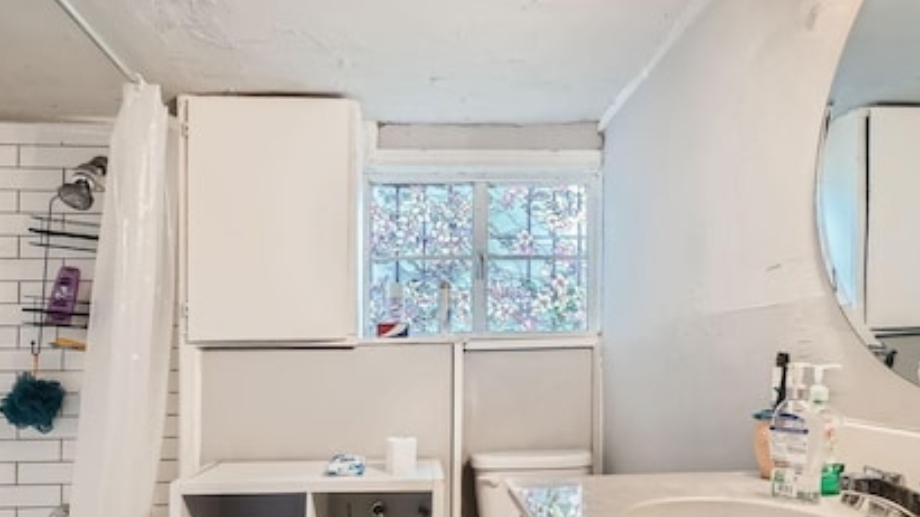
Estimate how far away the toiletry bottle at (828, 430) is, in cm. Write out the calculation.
Endpoints: (823, 364), (828, 495)
Physical span ≈ 20.6 cm
Span in the image = √((828 - 823)² + (495 - 364)²) = 131 px
Focal length ≈ 590 px
Distance from the camera = focal length × physical span / span in the image = 590 × 20.6 / 131 = 92.8 cm
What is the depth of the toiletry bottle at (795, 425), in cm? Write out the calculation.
Endpoints: (803, 365), (792, 499)
Physical span ≈ 21.0 cm
Span in the image = √((803 - 792)² + (499 - 365)²) = 134 px
Distance from the camera = focal length × physical span / span in the image = 590 × 21.0 / 134 = 92.5 cm
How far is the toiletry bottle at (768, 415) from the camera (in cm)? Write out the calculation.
Endpoints: (783, 351), (759, 475)
Physical span ≈ 22.8 cm
Span in the image = √((783 - 759)² + (475 - 351)²) = 126 px
Distance from the camera = focal length × physical span / span in the image = 590 × 22.8 / 126 = 106.8 cm
